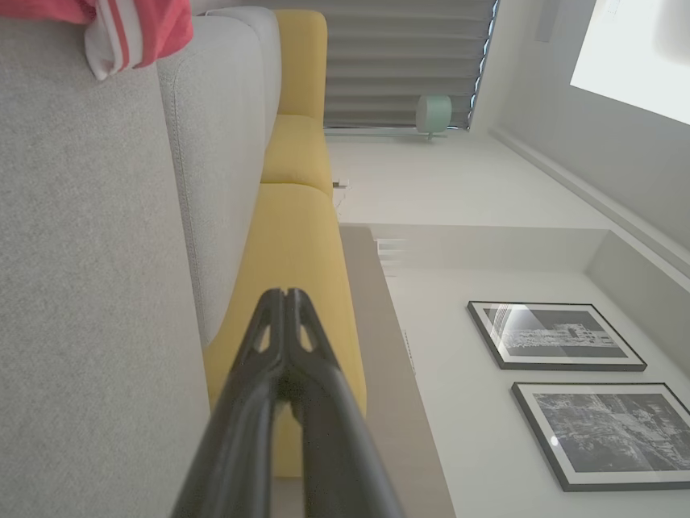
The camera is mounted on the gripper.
Operator: distance from camera to the spot at pixel [426, 485] (cm)? Roughly is fine.
Robot: 97cm
Operator: How far is the spot at pixel [181, 36] from where the picture was taken (cm)? Roughly is fine.
Robot: 24cm
Operator: How far does the spot at pixel [138, 220] sit from the spot at pixel [328, 110] (cm)? Roughly is fine.
Robot: 370cm
Operator: Need to know how much deeper the spot at pixel [583, 208] is than the spot at pixel [138, 220]. In cm, please. Roughly is fine.
Robot: 227cm
Operator: How distant is the spot at pixel [181, 36] from the spot at pixel [145, 411] (cm)? Roughly is fine.
Robot: 27cm
Operator: Between the spot at pixel [49, 103] and the spot at pixel [328, 110], which is further from where the shot was taken?
Robot: the spot at pixel [328, 110]
Operator: Looking at this photo, what's the depth of the spot at pixel [145, 411] (cm)? Roughly is fine.
Robot: 29cm
